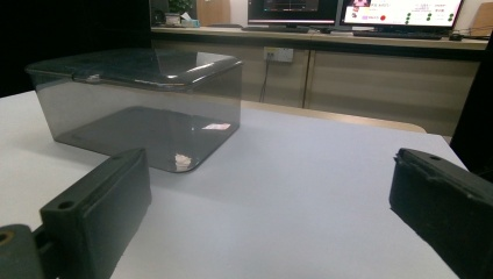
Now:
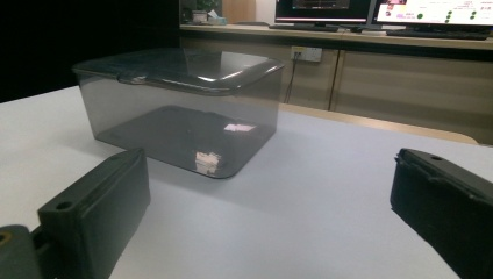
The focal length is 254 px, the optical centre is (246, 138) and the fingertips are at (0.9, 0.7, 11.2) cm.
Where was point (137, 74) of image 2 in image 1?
[92, 72]
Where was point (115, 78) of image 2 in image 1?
[70, 77]
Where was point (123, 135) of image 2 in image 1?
[85, 136]
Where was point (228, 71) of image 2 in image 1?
[185, 68]
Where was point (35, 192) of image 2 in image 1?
out of view
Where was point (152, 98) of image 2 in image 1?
[113, 98]
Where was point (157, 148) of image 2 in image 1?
[119, 146]
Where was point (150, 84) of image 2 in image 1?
[105, 82]
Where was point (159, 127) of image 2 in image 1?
[119, 125]
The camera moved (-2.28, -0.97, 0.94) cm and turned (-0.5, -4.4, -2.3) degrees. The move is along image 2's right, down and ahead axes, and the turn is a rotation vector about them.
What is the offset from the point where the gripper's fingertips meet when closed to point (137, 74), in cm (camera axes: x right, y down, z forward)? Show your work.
Match in image 1: (92, 72)
Lens distortion: small, but the shift is too small to rely on once the turn is undone
Depth ≈ 26.6 cm
Right of the camera = (x - centre x) · depth / focal length = (137 - 246) · 26.6 / 254 = -11.4 cm
Down from the camera = (y - centre y) · depth / focal length = (74 - 138) · 26.6 / 254 = -6.7 cm
Offset = (right, down, depth) - fingertips = (-11.4, -6.7, 26.6) - (0.9, 0.7, 11.2) = (-12.3, -7.4, 15.4) cm
Between the fingers? no
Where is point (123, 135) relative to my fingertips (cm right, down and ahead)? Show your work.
Match in image 1: (85, 136)
Lens distortion: small, but the shift is too small to rely on once the turn is undone
Depth ≈ 31.3 cm
Right of the camera = (x - centre x) · depth / focal length = (123 - 246) · 31.3 / 254 = -15.2 cm
Down from the camera = (y - centre y) · depth / focal length = (135 - 138) · 31.3 / 254 = -0.4 cm
Offset = (right, down, depth) - fingertips = (-15.2, -0.4, 31.3) - (0.9, 0.7, 11.2) = (-16.1, -1.1, 20.1) cm
Between the fingers? no
